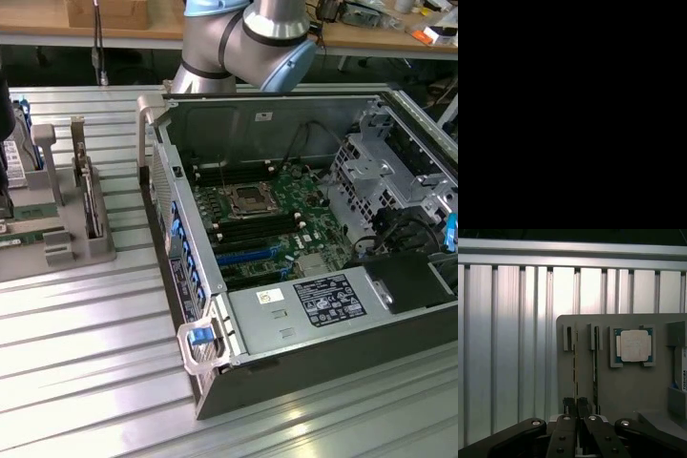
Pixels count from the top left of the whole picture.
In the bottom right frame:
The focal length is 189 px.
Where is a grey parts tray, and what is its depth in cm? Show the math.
Pixel: (629, 391)
Edges: (558, 369), (673, 367)
Size in the image = √((673 − 558)² + (369 − 367)²) = 115 px
Real size ≈ 16.7 cm
Distance from the camera = focal length × real size ÷ size in the image = 189 × 16.7 ÷ 115 = 27.4 cm
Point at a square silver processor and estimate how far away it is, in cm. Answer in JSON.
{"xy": [636, 346], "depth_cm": 25.4}
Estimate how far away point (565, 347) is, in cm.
24.5
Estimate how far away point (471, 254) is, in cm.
26.6
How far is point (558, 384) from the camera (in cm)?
26.6
